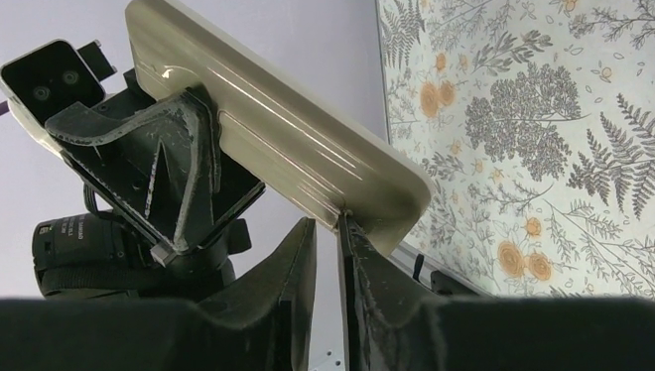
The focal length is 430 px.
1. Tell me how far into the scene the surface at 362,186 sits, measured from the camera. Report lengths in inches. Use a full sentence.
Looking through the camera, the surface at 362,186 is about 5.5 in away.
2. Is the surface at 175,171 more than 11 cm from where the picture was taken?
Yes.
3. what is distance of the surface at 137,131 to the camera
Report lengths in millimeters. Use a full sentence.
The estimated depth of the surface at 137,131 from the camera is 185 mm.
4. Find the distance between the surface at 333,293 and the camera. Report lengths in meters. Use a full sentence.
Along the camera's viewing axis, the surface at 333,293 is 0.812 m out.
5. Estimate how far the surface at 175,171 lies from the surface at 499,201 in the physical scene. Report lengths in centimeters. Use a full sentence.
From the surface at 499,201 to the surface at 175,171 it is 36.9 cm.
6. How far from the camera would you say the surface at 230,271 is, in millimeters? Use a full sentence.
From the viewpoint of this photo, the surface at 230,271 is 350 mm away.
